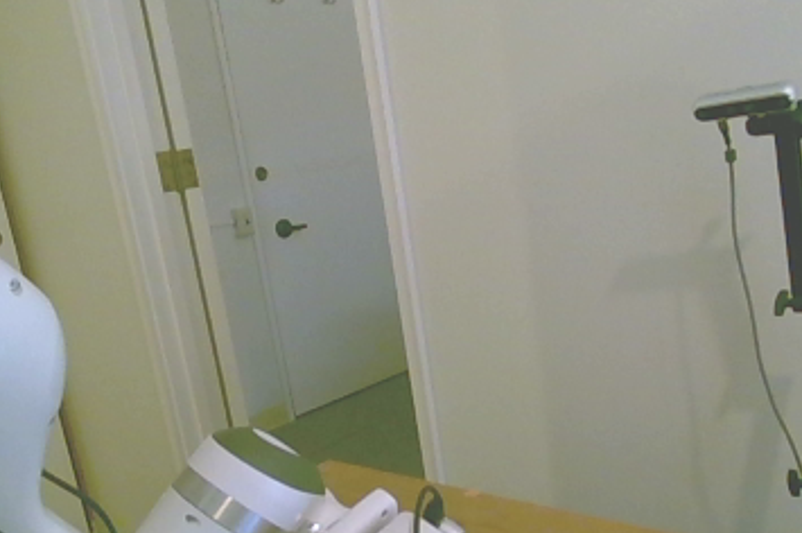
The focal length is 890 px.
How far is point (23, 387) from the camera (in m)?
0.496
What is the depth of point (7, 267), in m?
0.503
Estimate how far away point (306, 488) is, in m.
0.664
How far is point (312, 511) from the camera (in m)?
0.695
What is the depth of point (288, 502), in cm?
64.8
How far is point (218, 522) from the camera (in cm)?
62.7
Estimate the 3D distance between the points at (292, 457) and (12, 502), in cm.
19.5
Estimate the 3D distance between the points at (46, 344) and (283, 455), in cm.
19.9
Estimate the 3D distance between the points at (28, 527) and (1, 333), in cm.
13.1
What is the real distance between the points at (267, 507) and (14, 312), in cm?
22.6
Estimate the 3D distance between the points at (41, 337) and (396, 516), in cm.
27.0
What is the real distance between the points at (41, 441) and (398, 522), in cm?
24.3
